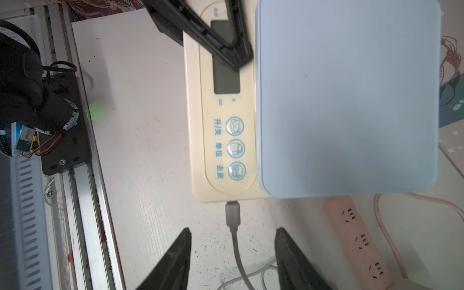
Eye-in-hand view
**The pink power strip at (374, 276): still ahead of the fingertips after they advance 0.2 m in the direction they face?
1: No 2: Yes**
1

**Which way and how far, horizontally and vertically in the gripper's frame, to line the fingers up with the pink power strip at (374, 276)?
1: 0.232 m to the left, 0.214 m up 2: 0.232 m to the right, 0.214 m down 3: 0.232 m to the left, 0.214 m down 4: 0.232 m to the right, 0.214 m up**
2

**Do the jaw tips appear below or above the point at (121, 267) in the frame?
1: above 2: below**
1

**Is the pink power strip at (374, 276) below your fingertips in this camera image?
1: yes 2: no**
1

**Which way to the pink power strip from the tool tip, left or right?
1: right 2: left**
1

